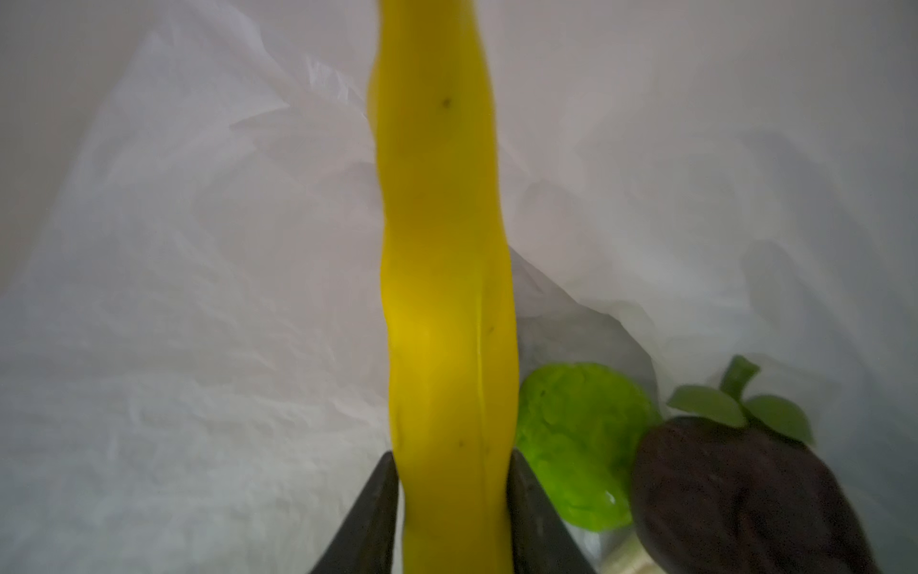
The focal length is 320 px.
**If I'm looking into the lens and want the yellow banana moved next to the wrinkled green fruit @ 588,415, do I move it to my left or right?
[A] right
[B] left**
B

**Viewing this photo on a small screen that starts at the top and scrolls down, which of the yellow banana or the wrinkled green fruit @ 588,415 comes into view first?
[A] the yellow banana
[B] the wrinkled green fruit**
A

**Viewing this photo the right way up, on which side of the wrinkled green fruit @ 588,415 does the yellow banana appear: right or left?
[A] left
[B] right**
A

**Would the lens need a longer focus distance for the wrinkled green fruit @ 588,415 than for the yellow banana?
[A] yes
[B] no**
A

